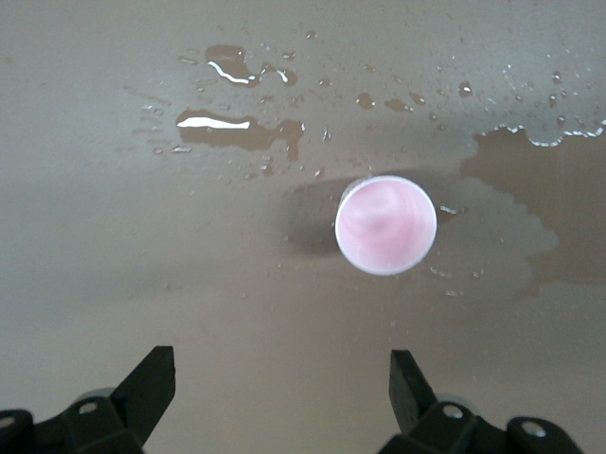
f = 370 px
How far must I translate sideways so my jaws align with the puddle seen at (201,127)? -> 8.8 cm left.
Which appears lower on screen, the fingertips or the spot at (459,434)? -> The spot at (459,434).
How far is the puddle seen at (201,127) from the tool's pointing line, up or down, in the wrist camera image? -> 14.3 cm up.
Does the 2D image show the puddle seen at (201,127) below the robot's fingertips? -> No.
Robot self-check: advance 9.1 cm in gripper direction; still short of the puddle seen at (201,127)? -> Yes.
